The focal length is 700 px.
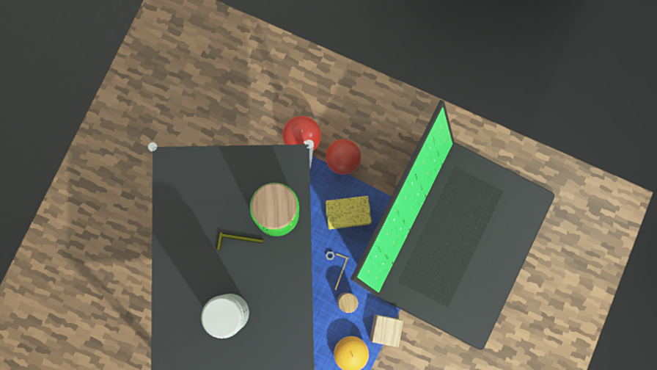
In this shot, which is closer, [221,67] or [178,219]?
[178,219]

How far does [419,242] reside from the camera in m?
1.424

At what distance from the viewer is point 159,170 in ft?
3.862

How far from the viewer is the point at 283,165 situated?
1.187 metres

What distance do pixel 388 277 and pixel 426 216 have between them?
146mm

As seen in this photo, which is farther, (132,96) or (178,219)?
(132,96)

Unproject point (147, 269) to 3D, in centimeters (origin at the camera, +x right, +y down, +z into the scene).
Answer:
(-36.2, 16.9, 140.9)

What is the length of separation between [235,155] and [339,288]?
391 mm

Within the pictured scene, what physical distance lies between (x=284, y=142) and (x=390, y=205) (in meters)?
0.292

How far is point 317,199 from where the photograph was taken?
144.0 cm

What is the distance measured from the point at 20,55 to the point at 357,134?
140.2 cm

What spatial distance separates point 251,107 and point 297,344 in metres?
0.535

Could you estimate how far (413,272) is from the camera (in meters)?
1.416

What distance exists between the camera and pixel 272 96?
4.811 feet

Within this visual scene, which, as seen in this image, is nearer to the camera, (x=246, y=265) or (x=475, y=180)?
(x=246, y=265)

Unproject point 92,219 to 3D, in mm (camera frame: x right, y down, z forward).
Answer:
(-474, 70, 1417)

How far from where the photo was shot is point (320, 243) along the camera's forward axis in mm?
1428

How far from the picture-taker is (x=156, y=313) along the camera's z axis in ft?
3.762

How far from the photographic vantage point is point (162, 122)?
4.755 feet

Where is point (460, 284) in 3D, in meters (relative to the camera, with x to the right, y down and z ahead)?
(0.265, 0.200, 1.418)

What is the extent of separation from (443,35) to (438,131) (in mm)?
1169
